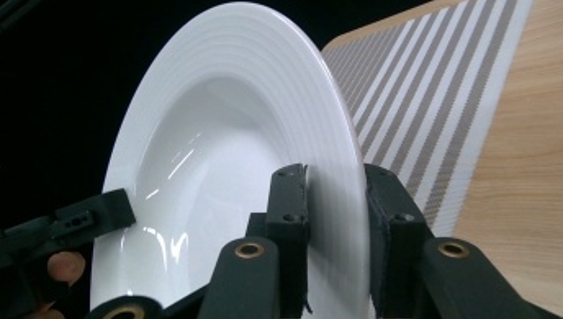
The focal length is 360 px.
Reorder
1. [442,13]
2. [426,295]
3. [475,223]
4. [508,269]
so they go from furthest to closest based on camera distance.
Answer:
[442,13], [475,223], [508,269], [426,295]

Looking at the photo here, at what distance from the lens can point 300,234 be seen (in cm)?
7.2

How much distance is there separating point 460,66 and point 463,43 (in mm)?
36

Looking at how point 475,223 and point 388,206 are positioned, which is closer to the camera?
point 388,206

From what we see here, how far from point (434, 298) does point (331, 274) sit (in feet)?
0.096

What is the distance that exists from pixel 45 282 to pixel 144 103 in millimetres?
126

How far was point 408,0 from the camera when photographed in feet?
4.041

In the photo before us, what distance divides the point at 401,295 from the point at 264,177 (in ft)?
0.329

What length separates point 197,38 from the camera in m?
0.177

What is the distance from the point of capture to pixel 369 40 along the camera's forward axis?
0.491m

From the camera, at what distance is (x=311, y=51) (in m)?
0.094

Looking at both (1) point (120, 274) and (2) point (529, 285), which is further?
(1) point (120, 274)

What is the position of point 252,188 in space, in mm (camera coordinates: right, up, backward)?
(-14, -14, -172)

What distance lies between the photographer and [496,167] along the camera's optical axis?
0.228 m

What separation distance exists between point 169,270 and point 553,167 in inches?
9.33

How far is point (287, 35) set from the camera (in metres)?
0.103

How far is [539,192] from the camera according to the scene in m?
0.198

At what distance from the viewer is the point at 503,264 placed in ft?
0.610

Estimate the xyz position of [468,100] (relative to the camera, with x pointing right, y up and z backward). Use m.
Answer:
(0.154, 0.049, -0.285)

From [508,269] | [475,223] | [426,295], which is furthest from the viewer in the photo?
[475,223]

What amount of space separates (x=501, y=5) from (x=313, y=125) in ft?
1.155

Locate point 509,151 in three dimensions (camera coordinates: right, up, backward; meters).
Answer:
(0.153, 0.006, -0.229)

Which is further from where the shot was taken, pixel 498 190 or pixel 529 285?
pixel 498 190
